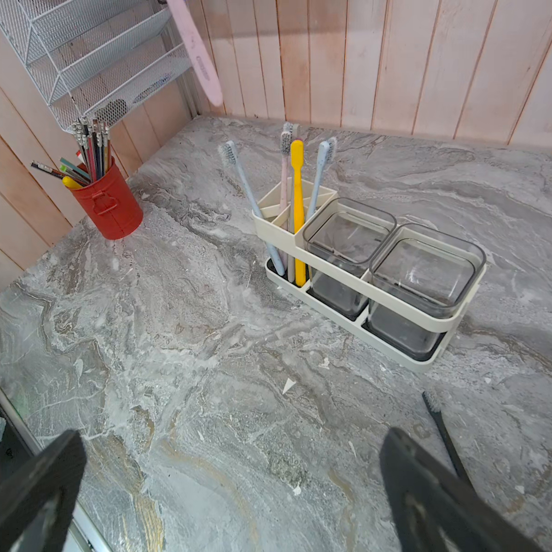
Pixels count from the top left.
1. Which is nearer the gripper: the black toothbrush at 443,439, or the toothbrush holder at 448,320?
The toothbrush holder
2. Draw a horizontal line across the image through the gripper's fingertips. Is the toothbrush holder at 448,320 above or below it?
Above
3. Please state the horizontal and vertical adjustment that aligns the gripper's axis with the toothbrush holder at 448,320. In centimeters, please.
Right: 17.8 centimeters, down: 6.1 centimeters
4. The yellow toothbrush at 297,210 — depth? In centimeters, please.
34.8 centimeters
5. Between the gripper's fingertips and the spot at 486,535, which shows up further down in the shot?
The spot at 486,535
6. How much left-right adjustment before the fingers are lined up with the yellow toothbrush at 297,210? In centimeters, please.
Right: 6.8 centimeters
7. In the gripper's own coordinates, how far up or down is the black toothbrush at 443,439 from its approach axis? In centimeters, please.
Down: 17.7 centimeters
